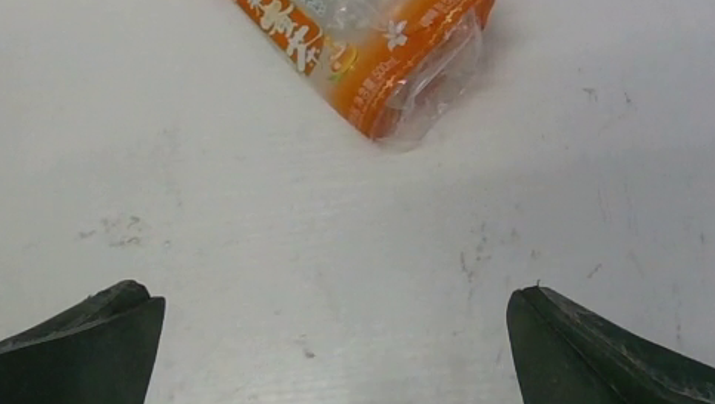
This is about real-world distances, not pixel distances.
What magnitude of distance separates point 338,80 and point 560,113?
10.2 centimetres

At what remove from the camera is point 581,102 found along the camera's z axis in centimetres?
29.4

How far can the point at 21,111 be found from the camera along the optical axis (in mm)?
364

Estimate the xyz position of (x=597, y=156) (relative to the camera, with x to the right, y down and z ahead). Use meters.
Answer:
(0.105, -0.020, 0.284)

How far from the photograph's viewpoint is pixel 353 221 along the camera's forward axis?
0.299 m

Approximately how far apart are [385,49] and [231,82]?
0.097m

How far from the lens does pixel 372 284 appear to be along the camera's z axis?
28.7 centimetres

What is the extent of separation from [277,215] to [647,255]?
0.539 ft

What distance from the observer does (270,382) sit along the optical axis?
0.926 feet

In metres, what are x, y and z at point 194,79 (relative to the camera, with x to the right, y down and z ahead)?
(-0.087, -0.066, 0.344)

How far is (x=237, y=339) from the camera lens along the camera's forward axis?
11.50 inches

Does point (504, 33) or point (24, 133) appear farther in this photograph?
point (24, 133)

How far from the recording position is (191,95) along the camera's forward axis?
0.342 metres

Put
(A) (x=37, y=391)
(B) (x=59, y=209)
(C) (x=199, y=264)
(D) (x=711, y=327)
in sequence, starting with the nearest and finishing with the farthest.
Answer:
(A) (x=37, y=391), (D) (x=711, y=327), (C) (x=199, y=264), (B) (x=59, y=209)

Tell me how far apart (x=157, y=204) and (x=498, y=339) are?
0.587ft

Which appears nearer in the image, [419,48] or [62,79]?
[419,48]

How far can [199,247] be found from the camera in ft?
1.022

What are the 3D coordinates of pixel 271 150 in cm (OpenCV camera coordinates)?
(-4.3, -2.6, 32.0)

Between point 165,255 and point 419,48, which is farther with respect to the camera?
point 165,255

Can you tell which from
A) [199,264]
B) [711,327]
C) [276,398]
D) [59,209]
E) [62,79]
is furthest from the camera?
[62,79]

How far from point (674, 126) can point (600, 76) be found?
1.55 inches

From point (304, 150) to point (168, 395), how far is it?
0.433 ft

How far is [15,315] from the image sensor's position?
12.67 inches
